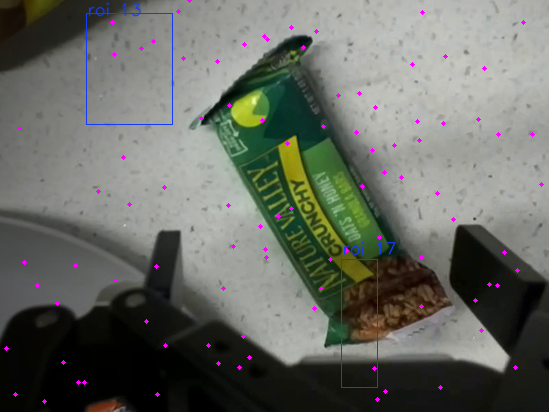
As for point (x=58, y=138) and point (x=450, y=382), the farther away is point (x=58, y=138).
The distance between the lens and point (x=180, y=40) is 196mm.
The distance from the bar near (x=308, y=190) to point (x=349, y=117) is 39mm.
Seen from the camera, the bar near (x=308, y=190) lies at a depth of 197mm.
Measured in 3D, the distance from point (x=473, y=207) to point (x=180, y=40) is 143mm.
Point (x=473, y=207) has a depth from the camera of 227mm.
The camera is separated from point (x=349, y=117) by 211mm.
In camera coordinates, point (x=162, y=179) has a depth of 215mm.
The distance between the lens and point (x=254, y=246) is 227mm.
